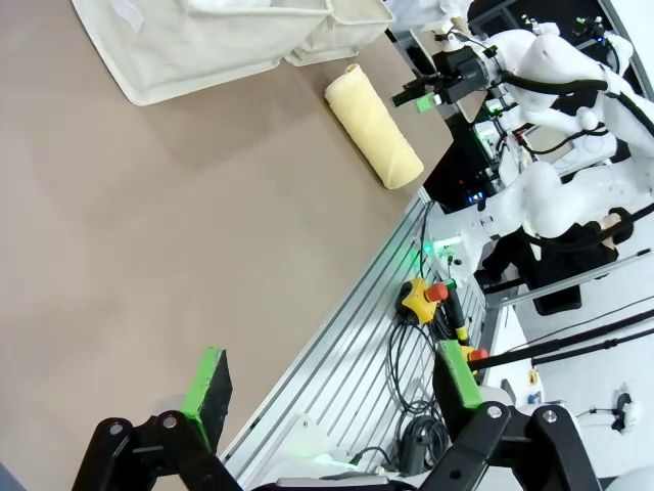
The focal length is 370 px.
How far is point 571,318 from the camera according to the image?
235.4 cm

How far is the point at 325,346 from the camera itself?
0.624 meters

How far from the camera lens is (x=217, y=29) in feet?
1.002

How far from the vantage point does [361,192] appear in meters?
0.584

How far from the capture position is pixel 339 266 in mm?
492

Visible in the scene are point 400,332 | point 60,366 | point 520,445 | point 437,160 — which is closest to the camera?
point 520,445

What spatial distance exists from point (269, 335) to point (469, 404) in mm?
300

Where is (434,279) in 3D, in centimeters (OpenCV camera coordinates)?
(28.9, 7.5, 95.6)

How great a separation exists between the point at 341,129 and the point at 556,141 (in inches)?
102.91

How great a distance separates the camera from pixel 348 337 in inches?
26.41

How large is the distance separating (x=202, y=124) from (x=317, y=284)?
0.780ft

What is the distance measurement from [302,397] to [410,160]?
42.4 cm

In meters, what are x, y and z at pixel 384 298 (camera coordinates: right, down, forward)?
(0.126, 0.100, 0.789)

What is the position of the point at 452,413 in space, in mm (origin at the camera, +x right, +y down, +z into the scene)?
(41, 52, 107)

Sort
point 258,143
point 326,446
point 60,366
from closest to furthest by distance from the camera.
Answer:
point 60,366
point 258,143
point 326,446

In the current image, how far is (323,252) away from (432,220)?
0.637 metres

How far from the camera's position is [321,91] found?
1.978ft

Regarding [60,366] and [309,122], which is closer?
[60,366]

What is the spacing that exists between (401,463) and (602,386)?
2.122 m

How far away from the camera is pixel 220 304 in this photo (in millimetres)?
350

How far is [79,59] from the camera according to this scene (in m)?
0.298

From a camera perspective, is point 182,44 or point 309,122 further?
point 309,122

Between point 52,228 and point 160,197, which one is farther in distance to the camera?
point 160,197
